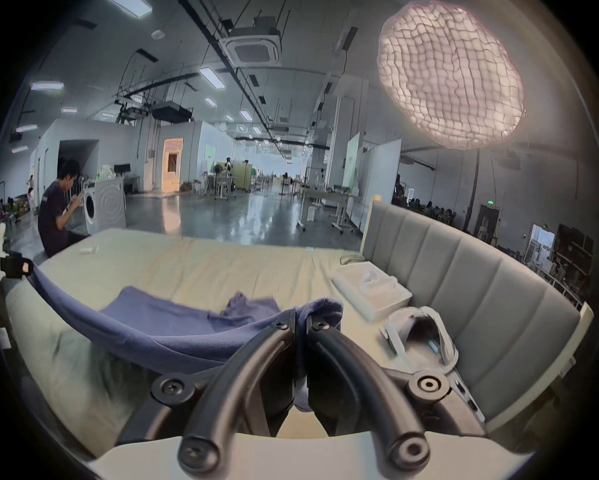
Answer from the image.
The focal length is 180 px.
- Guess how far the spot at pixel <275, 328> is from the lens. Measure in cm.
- Approximately 8.3 centimetres
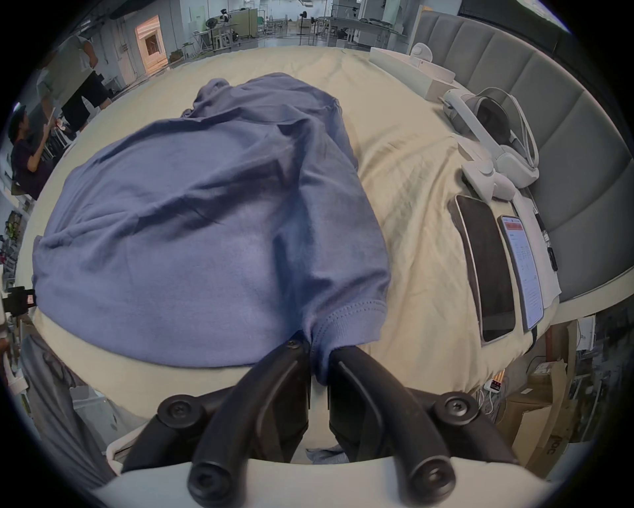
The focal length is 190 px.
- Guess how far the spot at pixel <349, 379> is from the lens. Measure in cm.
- Approximately 6.3 centimetres
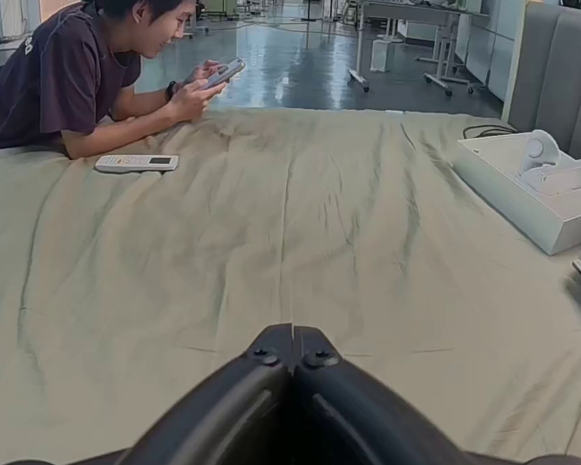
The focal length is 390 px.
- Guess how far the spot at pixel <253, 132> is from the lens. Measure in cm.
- Approximately 83.7 centimetres
